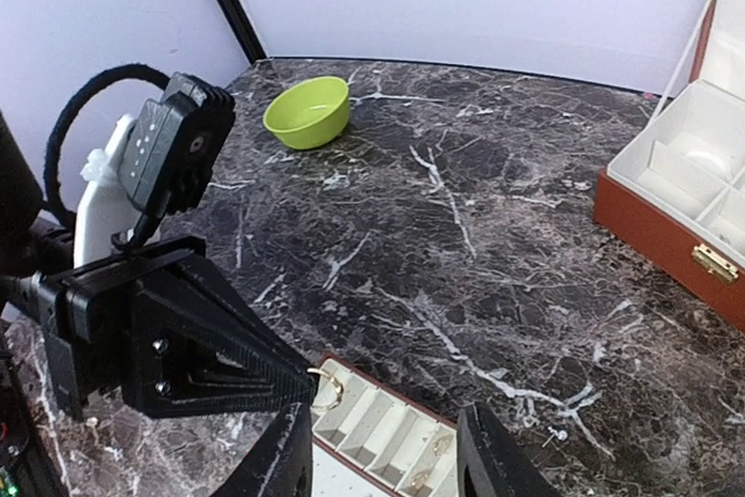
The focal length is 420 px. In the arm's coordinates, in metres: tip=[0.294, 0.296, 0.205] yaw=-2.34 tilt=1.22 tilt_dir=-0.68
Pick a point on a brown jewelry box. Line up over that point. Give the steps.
Brown jewelry box: pixel (695, 194)
Going straight down, the gripper lands at: (462, 488)
Gap right in the image ≈ 0.239 m
Gap up in the image ≈ 0.191 m
Image right, in the arm's axes = (cos(yaw), sin(yaw)) = (cos(-2.34), sin(-2.34)) = (-0.696, -0.718)
Image up, in the arm's axes = (-sin(yaw), cos(yaw)) = (0.718, -0.696)
Move = gap right × image right + gap up × image up = 0.239 × (-0.696, -0.718) + 0.191 × (0.718, -0.696) = (-0.029, -0.305) m
Target = tip + move = (0.294, 0.296) + (-0.029, -0.305) = (0.265, -0.009) m
Length of the move = √((-0.029)² + (-0.305)²) = 0.306 m
Lined up before the move (within 0.02 m)? 0.306 ≥ 0.02, so no
